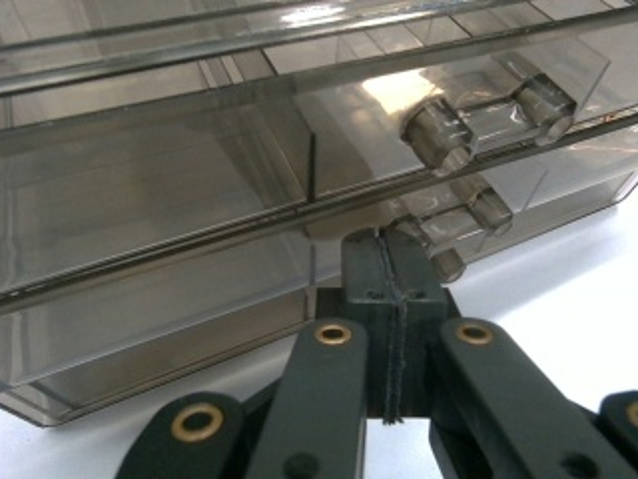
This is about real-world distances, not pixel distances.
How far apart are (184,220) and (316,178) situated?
2.7 cm

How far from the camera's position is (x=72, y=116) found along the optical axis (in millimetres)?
53

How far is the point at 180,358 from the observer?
0.132 m

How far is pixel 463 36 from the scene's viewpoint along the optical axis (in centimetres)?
7.8

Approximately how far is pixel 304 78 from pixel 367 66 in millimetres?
12

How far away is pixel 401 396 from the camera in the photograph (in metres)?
0.079

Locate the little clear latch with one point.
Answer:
[483, 114]

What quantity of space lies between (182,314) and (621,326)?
0.505 ft

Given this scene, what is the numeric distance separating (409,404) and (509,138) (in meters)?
0.058

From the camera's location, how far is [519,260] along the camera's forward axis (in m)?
0.171

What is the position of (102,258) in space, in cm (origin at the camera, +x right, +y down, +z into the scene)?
(-3.4, 0.3, 6.9)

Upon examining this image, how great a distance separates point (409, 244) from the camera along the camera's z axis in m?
0.094

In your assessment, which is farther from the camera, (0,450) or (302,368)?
(0,450)

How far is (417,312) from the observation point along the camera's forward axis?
0.077m

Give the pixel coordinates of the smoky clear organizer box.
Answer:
(210, 200)

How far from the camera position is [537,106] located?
8.7cm

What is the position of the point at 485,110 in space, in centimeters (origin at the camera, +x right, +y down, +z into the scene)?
(3.4, -2.6, 8.7)

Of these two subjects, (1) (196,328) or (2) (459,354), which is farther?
(1) (196,328)

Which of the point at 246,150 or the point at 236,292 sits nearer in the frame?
the point at 246,150
